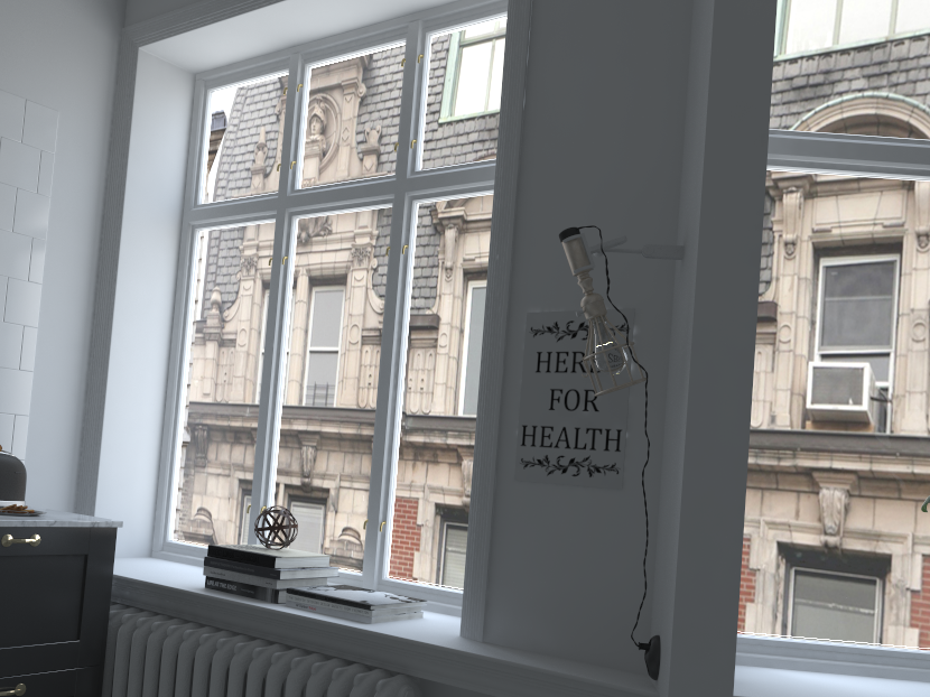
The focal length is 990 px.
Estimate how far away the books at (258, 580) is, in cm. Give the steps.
Edges: (205, 575), (327, 584)
Actual size ≈ 40.7 cm
Size in the image = sqrt((327 - 205)^2 + (584 - 575)^2) = 122 px
Depth = focal length * actual size / size in the image = 990 * 40.7 / 122 = 330.3 cm
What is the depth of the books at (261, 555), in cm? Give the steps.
Edges: (207, 552), (329, 561)
Actual size ≈ 41.0 cm
Size in the image = sqrt((329 - 207)^2 + (561 - 552)^2) = 122 px
Depth = focal length * actual size / size in the image = 990 * 41.0 / 122 = 332.7 cm
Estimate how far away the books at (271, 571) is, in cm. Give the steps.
Edges: (204, 565), (337, 575)
Actual size ≈ 44.3 cm
Size in the image = sqrt((337 - 204)^2 + (575 - 565)^2) = 133 px
Depth = focal length * actual size / size in the image = 990 * 44.3 / 133 = 329.8 cm
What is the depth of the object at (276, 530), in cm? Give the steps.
Edges: (276, 505), (276, 549)
Actual size ≈ 14.9 cm
Size in the image = 549 - 505 = 44 px
Depth = focal length * actual size / size in the image = 990 * 14.9 / 44 = 335.2 cm
